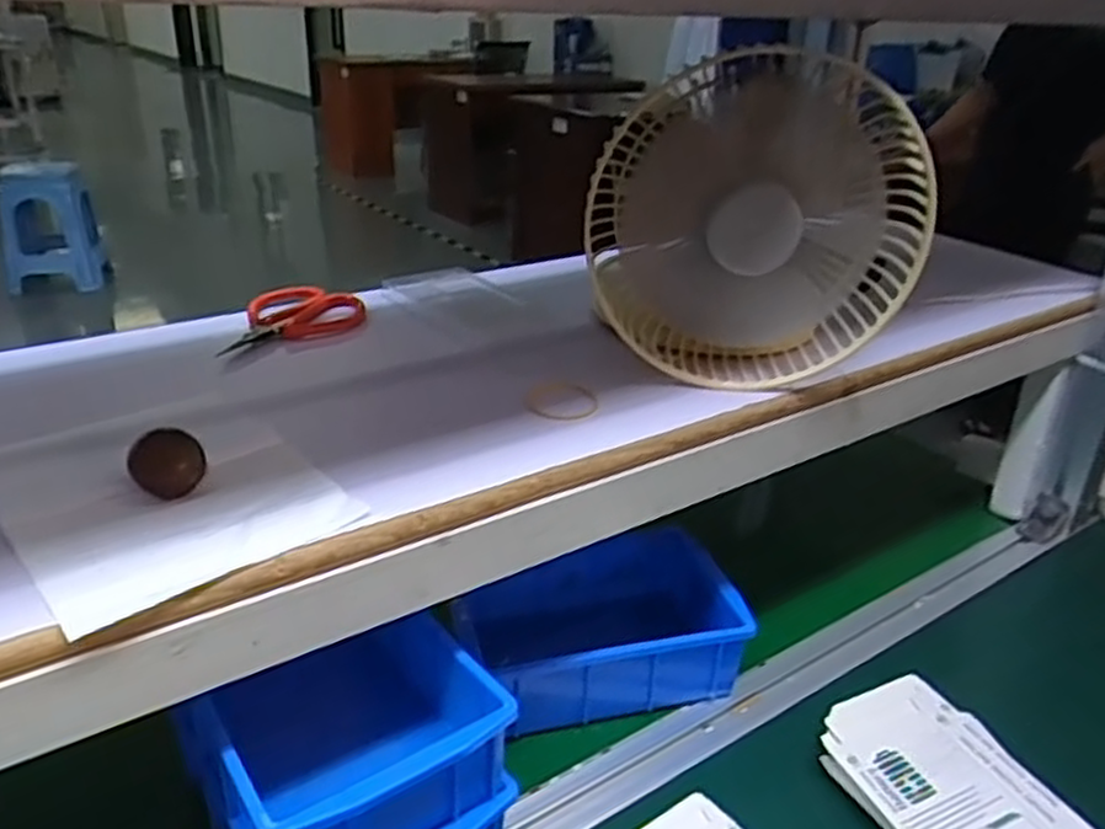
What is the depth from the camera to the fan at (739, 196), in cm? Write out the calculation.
Opposite edges: (584, 216), (936, 216)
Real span parallel to the image plane ≈ 21.9 cm
Apparent span = 936 - 584 = 352 px
Focal length ≈ 880 px
Depth = focal length × real span / apparent span = 880 × 21.9 / 352 = 54.8 cm
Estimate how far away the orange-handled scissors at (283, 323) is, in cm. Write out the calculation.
Opposite edges: (219, 351), (361, 325)
Real span parallel to the image plane ≈ 10.3 cm
Apparent span = √((361 - 219)² + (351 - 325)²) = 144 px
Depth = focal length × real span / apparent span = 880 × 10.3 / 144 = 62.9 cm
